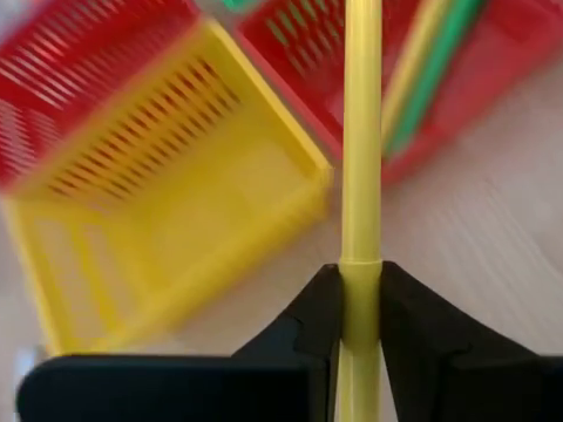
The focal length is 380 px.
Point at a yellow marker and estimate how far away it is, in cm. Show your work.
Location: (361, 176)
Endpoints: (343, 211), (380, 211)
Apparent size = 380 − 343 = 37 px
Physical size ≈ 1.0 cm
Depth = focal length × physical size ÷ apparent size = 380 × 1.0 ÷ 37 = 10.3 cm
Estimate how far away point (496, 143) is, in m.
0.19
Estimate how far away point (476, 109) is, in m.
0.20
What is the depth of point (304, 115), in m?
0.17
